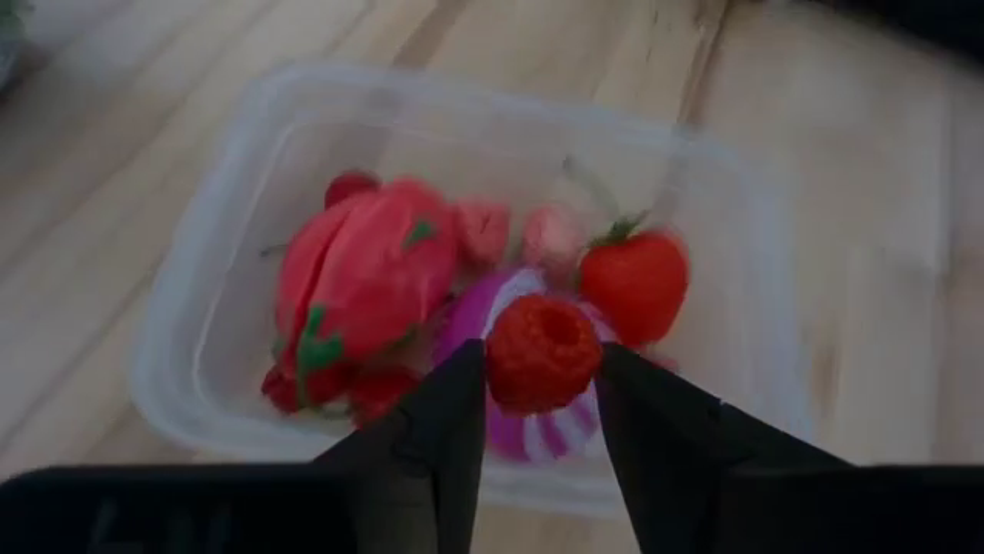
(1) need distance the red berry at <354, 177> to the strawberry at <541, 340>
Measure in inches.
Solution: 4.6
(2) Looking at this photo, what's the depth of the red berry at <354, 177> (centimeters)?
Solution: 18.0
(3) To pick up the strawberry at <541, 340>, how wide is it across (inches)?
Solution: 0.9
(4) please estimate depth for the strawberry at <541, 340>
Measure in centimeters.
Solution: 9.3
